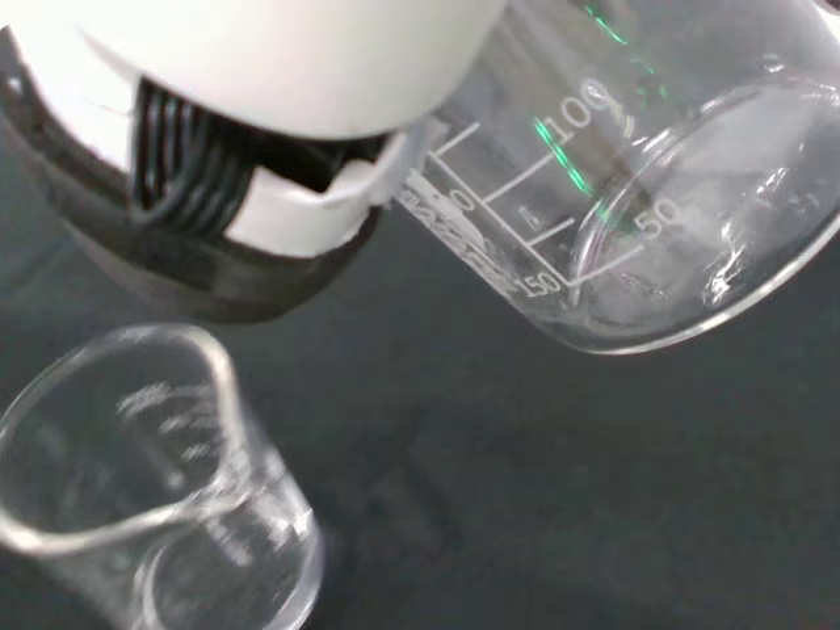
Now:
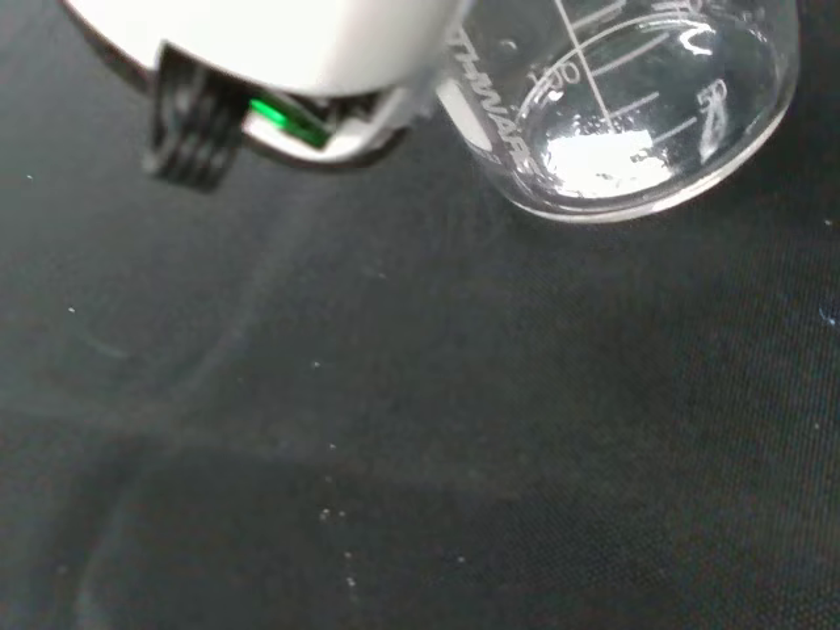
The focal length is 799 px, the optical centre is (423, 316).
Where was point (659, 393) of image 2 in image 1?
[735, 401]
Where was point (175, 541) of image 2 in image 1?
[462, 443]
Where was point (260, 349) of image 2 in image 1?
[495, 352]
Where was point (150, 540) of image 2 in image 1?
[444, 441]
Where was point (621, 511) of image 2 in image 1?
[721, 447]
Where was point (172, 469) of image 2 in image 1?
[449, 407]
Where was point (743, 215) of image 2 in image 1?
[770, 331]
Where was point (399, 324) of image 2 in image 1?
[587, 352]
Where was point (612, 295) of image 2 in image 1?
[708, 356]
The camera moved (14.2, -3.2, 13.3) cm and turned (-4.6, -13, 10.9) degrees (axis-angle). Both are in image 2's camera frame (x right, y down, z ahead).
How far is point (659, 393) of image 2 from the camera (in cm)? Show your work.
In image 1: (735, 401)
Lens distortion: small
With the camera's turn undone = (735, 401) rotated by (4.6, 13, -10.9) degrees = (972, 257)
Disparity in x = 972 − 659 = 313 px
Pixels from centre = 972 − 423 = 549 px
Depth = (focal length × move right − pixels from centre × move ahead) / disparity = (799 × 14.2 − 549 × 13.3) / 313 = (11345.8 − 7301.7) / 313 = 4044.1 / 313 = 12.9 cm
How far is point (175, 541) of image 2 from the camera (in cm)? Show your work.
In image 1: (462, 443)
Lens distortion: small
With the camera's turn undone = (462, 443) rotated by (4.6, 13, -10.9) degrees = (665, 354)
Disparity in x = 665 − 175 = 490 px
Pixels from centre = 665 − 423 = 242 px
Depth = (focal length × move right − pixels from centre × move ahead) / disparity = (799 × 14.2 − 242 × 13.3) / 490 = (11345.8 − 3218.6) / 490 = 8127.2 / 490 = 16.6 cm
